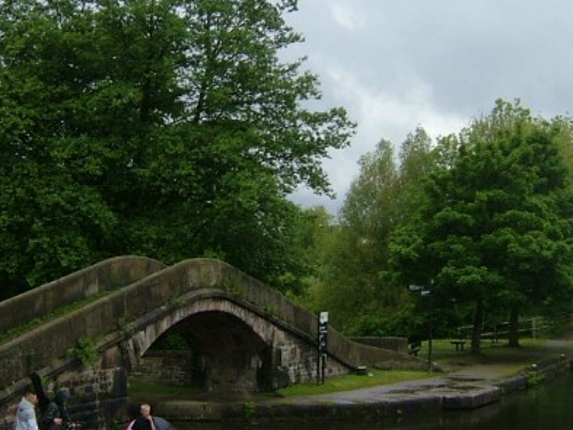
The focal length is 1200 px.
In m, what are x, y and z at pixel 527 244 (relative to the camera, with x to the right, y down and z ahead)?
(7.92, 0.96, 39.87)

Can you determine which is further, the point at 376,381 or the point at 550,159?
the point at 550,159

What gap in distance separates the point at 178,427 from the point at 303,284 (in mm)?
11225

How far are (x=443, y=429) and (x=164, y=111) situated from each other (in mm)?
12569

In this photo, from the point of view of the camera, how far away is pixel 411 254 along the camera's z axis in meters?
40.7

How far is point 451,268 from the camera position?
130 feet

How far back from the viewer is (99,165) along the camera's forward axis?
1250 inches

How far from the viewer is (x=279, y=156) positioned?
114ft

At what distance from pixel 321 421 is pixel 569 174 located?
23950 millimetres

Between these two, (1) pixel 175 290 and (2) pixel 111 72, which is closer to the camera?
(1) pixel 175 290

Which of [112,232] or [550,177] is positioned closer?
[112,232]

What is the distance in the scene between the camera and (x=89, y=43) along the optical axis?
108ft

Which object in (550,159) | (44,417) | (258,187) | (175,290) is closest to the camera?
(44,417)

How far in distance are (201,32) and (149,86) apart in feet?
6.88

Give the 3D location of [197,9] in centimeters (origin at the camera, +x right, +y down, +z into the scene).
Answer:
(-251, -579, 3382)

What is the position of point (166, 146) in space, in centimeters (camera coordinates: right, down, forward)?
(-319, -183, 3204)

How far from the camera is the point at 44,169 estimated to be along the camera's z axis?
32.1m

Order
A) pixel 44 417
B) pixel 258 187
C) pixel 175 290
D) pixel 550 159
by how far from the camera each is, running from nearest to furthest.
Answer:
pixel 44 417 < pixel 175 290 < pixel 258 187 < pixel 550 159

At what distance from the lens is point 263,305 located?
96.0ft

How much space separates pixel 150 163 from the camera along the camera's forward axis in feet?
105

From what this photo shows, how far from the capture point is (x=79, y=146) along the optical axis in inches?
1259

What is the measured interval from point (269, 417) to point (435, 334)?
24.9 meters

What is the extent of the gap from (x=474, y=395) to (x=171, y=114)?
11617 millimetres
